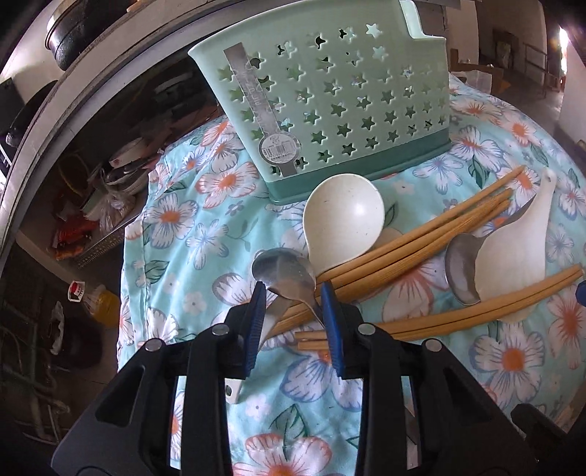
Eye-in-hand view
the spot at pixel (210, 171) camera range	23.3 centimeters
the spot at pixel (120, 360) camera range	14.9 centimeters
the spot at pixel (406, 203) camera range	14.9 centimeters
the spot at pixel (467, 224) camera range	12.3 centimeters
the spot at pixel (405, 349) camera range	6.9 centimeters
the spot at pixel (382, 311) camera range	11.7 centimeters
